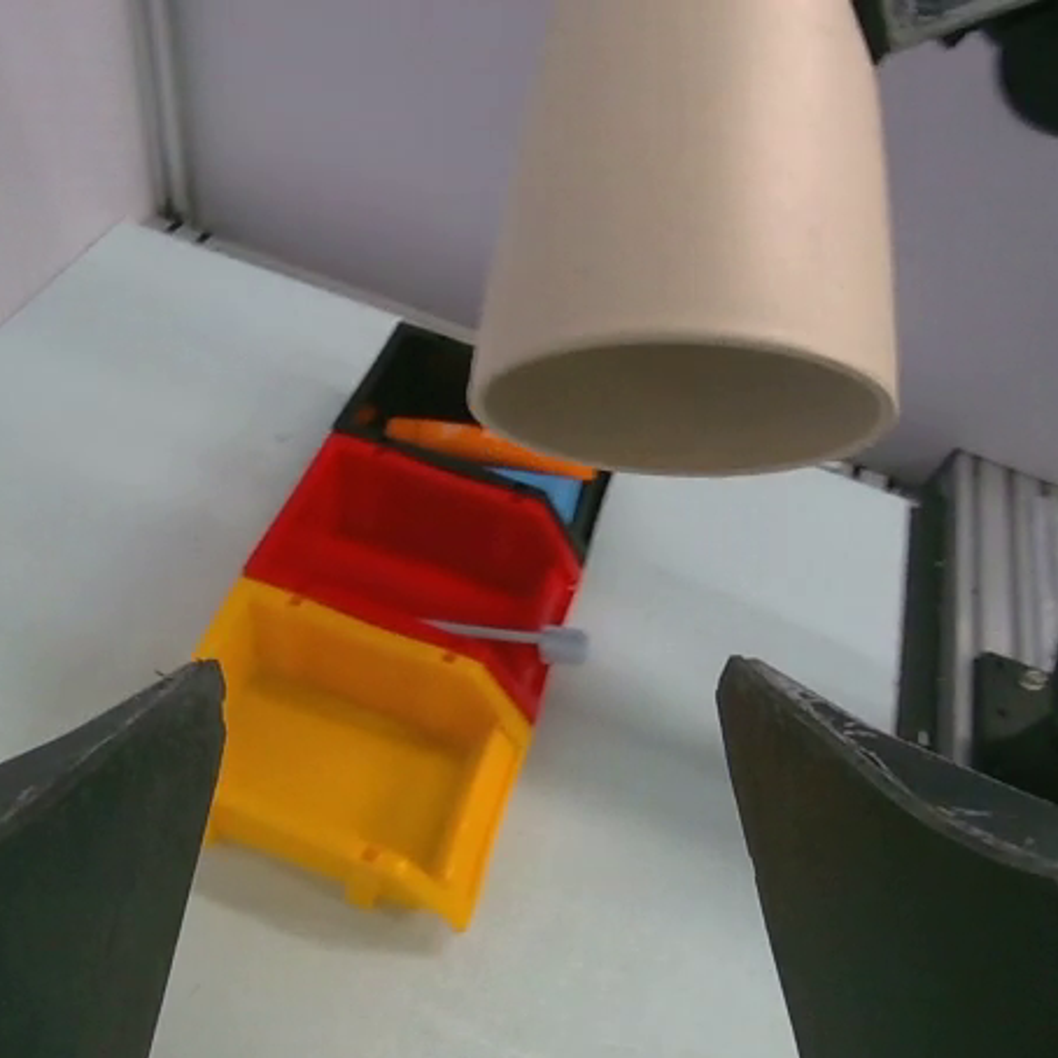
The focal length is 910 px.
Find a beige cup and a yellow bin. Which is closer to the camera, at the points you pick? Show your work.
Beige cup: pixel (690, 315), depth ≈ 13.8 cm
Yellow bin: pixel (374, 751), depth ≈ 52.6 cm
Depths: 13.8 < 52.6
Answer: beige cup
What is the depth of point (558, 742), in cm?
55.1
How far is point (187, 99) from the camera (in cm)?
75.8
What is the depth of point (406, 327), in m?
0.637
